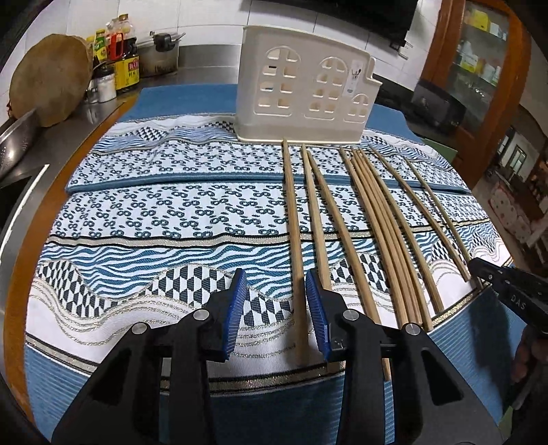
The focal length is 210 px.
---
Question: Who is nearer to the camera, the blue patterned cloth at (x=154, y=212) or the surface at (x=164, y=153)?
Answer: the blue patterned cloth at (x=154, y=212)

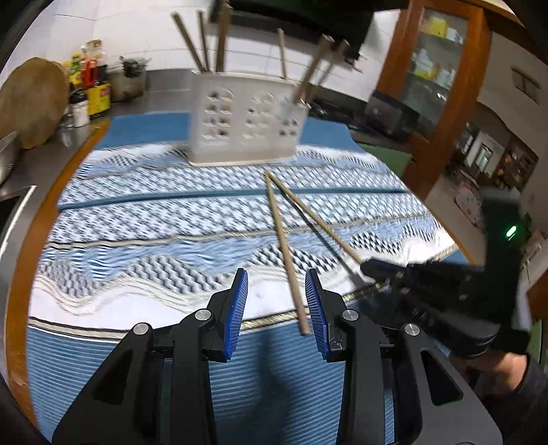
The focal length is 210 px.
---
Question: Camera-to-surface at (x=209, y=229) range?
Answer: Close to 22.1 centimetres.

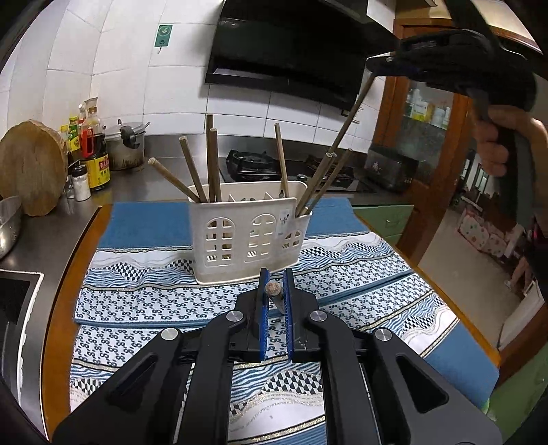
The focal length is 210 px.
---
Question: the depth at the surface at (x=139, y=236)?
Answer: About 36.8 centimetres from the camera.

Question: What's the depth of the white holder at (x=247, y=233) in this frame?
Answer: Depth: 29.2 centimetres.

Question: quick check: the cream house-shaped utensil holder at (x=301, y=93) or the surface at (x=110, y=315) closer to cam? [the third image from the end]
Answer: Closer: the surface at (x=110, y=315)

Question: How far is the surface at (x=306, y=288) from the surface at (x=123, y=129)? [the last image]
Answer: That's roughly 82.6 centimetres.

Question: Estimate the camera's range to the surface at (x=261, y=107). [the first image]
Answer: I'd say 21.3 centimetres.

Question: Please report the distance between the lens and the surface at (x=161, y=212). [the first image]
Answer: 15.4 centimetres.

